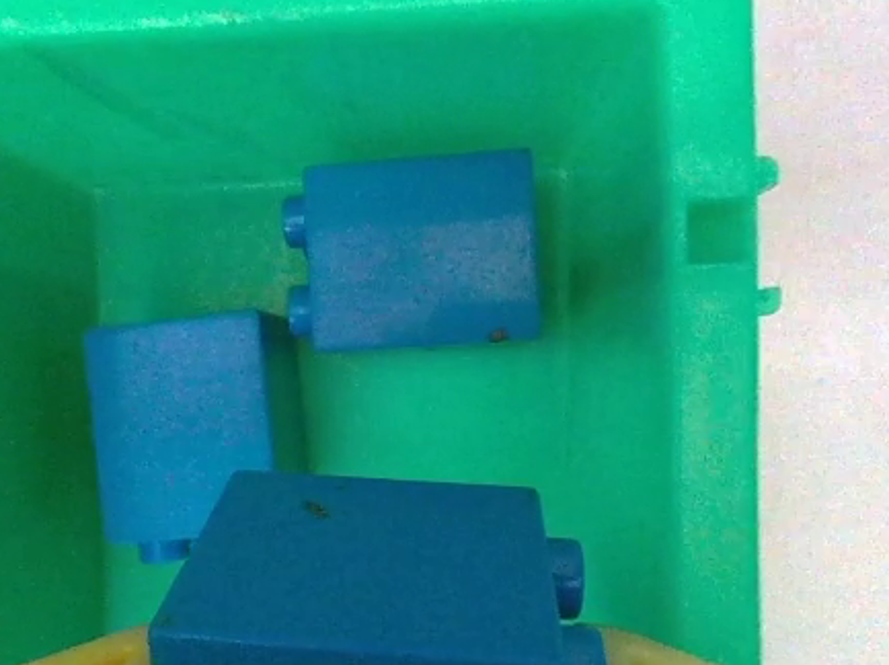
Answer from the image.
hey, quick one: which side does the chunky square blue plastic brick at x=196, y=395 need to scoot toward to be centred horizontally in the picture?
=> Right
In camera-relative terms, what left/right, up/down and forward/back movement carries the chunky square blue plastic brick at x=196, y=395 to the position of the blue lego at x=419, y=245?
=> 38 millimetres to the right / 25 millimetres up / 5 millimetres back
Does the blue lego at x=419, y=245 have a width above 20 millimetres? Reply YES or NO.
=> YES
